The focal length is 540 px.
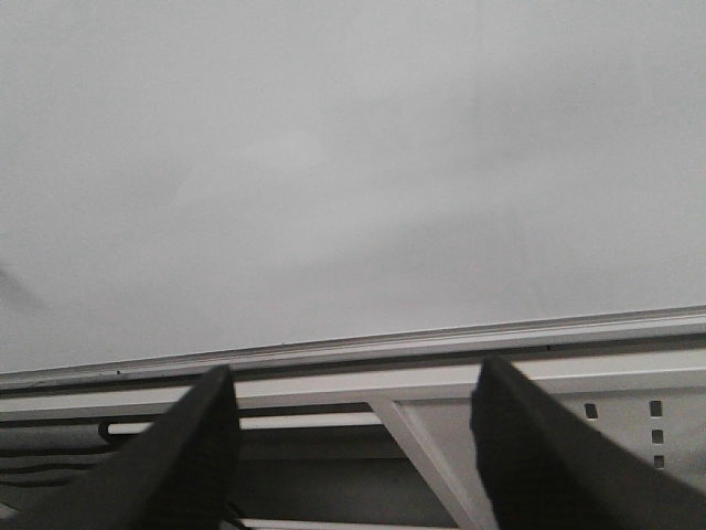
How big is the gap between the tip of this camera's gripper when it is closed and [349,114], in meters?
0.14

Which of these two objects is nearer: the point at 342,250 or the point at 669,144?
the point at 669,144

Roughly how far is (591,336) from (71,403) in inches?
17.69

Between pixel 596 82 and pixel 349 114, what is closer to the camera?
pixel 596 82

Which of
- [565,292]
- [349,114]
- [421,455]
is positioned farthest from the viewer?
[421,455]

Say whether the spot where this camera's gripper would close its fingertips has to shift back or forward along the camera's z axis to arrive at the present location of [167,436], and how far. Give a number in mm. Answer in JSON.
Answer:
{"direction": "back", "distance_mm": 34}

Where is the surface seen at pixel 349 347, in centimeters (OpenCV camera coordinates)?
(-0.6, 6.1, 35.1)

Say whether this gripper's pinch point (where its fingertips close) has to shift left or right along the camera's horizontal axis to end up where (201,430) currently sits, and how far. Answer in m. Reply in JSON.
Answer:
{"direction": "left", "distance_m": 0.026}

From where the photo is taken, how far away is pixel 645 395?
350 mm

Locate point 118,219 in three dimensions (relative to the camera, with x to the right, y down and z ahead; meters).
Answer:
(-0.132, -0.019, 0.300)

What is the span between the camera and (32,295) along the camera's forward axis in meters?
0.37

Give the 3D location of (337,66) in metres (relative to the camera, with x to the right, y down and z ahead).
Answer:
(-0.008, -0.074, 0.215)

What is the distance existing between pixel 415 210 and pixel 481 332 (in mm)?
98

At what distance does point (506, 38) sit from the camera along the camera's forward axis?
0.646 feet

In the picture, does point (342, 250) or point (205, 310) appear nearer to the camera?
point (342, 250)

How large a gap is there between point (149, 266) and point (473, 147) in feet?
0.68

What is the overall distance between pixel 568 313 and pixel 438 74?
15.8 cm

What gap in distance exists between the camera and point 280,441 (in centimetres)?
50.1

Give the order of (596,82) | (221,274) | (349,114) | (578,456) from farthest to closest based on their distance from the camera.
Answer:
(221,274) → (349,114) → (596,82) → (578,456)

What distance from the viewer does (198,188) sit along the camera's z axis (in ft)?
0.90

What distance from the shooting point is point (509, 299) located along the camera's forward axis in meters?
0.30

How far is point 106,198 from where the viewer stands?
0.948 feet

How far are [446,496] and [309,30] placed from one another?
0.46 meters

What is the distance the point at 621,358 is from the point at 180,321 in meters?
0.28

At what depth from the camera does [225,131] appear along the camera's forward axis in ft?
0.81

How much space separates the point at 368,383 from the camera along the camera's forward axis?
386 millimetres

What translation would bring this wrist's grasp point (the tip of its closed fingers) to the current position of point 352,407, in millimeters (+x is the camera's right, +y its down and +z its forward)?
(-5, 94, 322)
